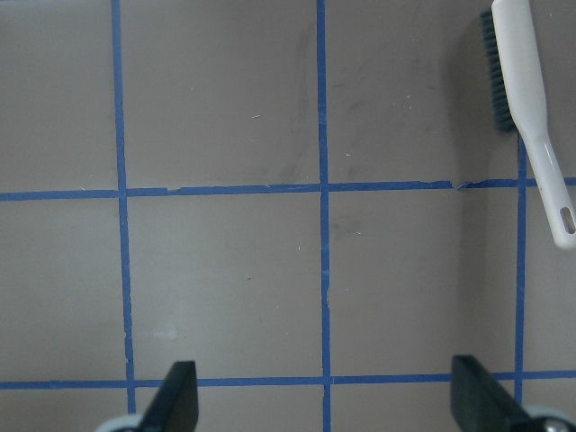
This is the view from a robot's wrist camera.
Operator: How far is the fingertip position from the handle @ (559, 207)? (Unit: centimetres) Round it.
Robot: around 37cm
